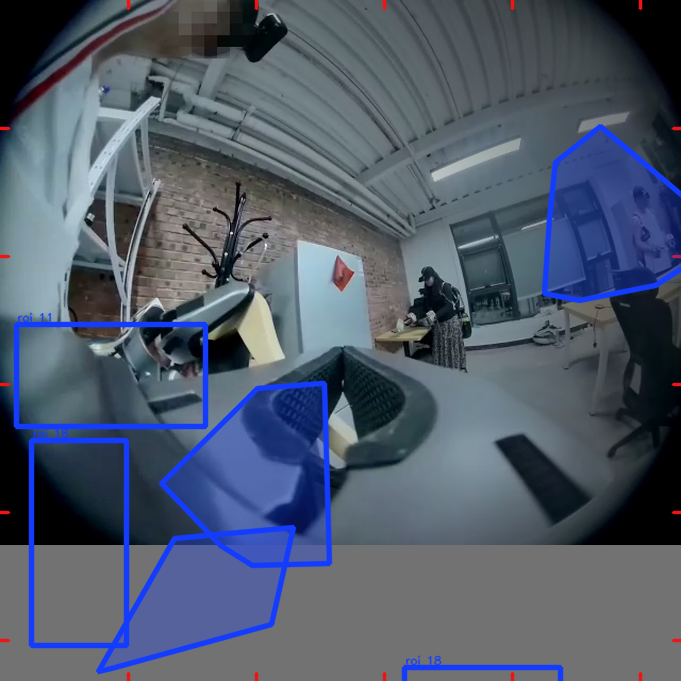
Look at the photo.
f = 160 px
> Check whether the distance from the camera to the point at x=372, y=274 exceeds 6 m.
No
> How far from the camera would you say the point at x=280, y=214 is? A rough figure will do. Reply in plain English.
1.4 m, roughly.
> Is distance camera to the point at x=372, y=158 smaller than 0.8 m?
No
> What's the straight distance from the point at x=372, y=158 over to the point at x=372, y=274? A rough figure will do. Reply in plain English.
I'd say 1.6 m.
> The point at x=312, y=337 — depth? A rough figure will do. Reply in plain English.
0.7 m or so.
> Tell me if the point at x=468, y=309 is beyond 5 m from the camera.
No
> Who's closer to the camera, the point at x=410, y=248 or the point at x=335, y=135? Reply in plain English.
That would be the point at x=335, y=135.
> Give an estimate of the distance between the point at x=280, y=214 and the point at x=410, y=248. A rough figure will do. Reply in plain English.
Close to 2.8 m.
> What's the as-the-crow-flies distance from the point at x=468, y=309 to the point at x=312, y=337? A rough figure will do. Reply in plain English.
Estimated: 3.4 m.
